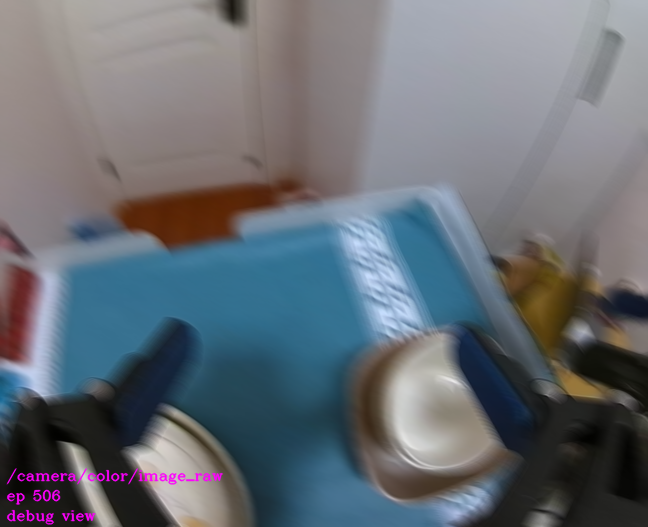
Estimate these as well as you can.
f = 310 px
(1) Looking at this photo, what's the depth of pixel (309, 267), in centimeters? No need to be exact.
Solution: approximately 39 cm
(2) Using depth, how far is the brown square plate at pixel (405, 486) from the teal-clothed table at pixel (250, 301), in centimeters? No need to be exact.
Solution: approximately 27 cm
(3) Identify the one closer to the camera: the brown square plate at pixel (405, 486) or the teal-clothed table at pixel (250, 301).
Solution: the brown square plate
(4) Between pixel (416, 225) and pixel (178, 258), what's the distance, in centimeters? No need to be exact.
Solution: approximately 33 cm
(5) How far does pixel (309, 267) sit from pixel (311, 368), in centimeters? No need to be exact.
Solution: approximately 13 cm
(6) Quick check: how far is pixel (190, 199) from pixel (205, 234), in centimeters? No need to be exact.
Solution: approximately 28 cm
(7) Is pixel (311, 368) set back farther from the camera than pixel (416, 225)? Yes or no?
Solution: no
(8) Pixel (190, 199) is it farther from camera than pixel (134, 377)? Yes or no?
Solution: yes
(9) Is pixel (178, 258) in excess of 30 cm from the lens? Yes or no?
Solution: yes
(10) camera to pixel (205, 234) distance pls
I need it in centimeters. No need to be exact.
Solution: approximately 134 cm
